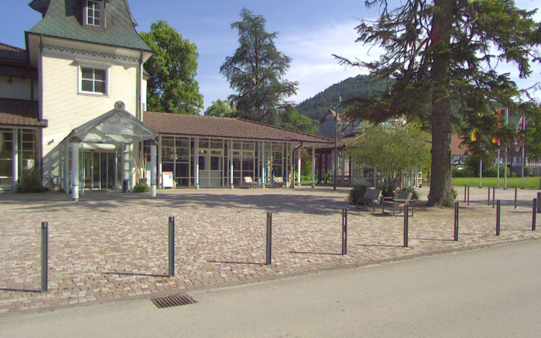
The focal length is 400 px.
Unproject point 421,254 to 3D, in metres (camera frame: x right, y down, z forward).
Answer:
(2.95, 1.61, 7.92)

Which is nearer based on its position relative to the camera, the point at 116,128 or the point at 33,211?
the point at 33,211

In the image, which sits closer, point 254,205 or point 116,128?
point 254,205

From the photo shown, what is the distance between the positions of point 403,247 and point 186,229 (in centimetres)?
498

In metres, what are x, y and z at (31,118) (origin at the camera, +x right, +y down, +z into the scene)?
(-12.42, -2.52, 20.29)

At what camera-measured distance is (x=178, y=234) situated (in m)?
9.01

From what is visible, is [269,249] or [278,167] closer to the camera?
[269,249]

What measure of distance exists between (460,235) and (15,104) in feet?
78.8

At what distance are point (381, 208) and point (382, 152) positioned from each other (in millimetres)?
14451

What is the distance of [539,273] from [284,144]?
24038 millimetres

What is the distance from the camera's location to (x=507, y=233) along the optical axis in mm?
10378

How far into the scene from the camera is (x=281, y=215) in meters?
12.3

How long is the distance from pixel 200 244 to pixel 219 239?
1.97 ft

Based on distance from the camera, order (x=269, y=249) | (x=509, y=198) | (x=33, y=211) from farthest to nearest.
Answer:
(x=509, y=198) → (x=33, y=211) → (x=269, y=249)

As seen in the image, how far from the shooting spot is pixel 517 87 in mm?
14569

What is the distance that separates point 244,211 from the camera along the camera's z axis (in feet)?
41.9

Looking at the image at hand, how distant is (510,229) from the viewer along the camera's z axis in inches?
431

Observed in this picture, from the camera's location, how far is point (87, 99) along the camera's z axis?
22.2 meters

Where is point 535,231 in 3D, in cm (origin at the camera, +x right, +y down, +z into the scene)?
(700, 159, 1081)

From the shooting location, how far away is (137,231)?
29.6 feet

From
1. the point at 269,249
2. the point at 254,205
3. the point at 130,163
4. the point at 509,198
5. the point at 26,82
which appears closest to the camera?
the point at 269,249

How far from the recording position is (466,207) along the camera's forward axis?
15516 millimetres

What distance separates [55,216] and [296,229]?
6.76 metres
